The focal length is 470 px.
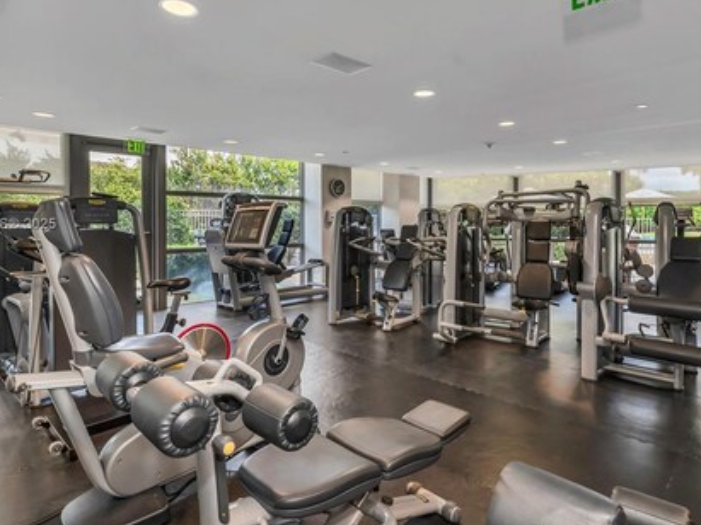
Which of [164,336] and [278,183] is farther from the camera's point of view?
[278,183]

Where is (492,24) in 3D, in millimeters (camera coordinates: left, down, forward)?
(-813, -1366, 2507)

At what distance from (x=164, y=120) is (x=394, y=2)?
363 cm

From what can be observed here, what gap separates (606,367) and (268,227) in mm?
3165

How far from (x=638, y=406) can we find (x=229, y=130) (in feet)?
16.5

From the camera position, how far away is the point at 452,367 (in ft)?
14.7

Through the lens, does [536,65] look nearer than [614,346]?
Yes

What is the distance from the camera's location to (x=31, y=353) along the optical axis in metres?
3.51

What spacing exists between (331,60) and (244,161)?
5357 millimetres

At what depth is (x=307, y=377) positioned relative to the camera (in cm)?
429

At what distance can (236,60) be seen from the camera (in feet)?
10.6

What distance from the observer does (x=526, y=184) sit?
1115 centimetres

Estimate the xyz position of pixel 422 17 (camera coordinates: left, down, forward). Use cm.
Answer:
(-40, -136, 246)

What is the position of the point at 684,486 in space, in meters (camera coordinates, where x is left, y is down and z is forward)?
(-1.75, 1.16, 2.40)

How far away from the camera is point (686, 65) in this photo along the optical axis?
3.10 metres

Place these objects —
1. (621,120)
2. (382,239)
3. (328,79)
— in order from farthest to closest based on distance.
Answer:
1. (382,239)
2. (621,120)
3. (328,79)

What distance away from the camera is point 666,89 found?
12.0 feet

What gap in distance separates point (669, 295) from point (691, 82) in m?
1.83

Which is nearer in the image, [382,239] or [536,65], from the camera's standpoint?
[536,65]

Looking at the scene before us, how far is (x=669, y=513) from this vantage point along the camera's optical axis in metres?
1.24

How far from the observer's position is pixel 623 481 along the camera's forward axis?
8.05ft

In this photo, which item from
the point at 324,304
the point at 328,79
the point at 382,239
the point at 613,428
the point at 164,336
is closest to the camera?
the point at 164,336

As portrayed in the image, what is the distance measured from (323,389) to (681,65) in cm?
370
